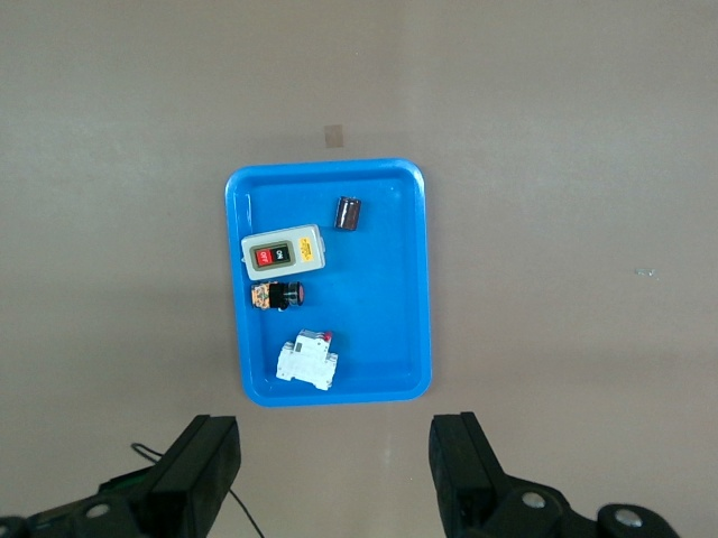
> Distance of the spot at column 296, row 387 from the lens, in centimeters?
61.9 cm.
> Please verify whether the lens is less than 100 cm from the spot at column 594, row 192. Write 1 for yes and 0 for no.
1
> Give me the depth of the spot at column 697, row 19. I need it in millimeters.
562 mm.
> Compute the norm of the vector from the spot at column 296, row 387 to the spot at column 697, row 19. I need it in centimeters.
72.3 cm.
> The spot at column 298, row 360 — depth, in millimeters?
595 mm.
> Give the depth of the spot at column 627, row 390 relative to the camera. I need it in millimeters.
630 mm.
